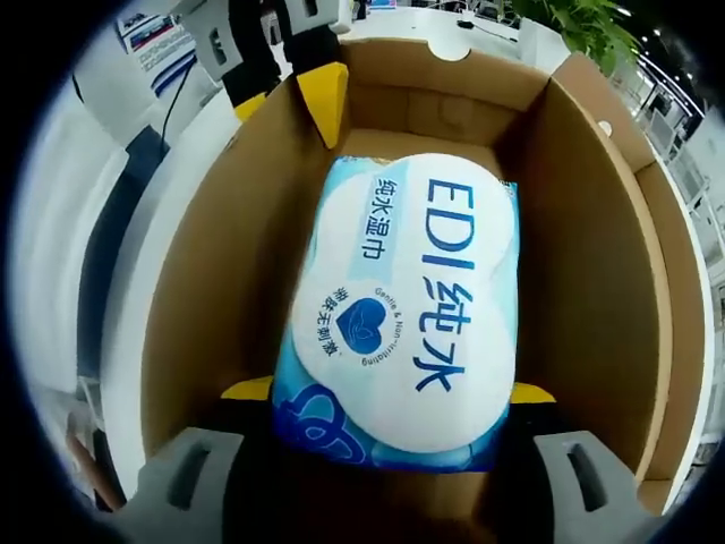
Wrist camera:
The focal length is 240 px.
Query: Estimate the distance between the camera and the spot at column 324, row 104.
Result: 9.1 cm
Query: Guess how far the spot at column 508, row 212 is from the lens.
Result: 8.2 cm
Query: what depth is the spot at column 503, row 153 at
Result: 16.8 cm
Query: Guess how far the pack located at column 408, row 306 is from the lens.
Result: 7.0 cm
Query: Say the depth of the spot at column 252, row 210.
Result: 8.6 cm
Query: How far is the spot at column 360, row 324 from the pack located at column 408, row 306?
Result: 1.5 cm
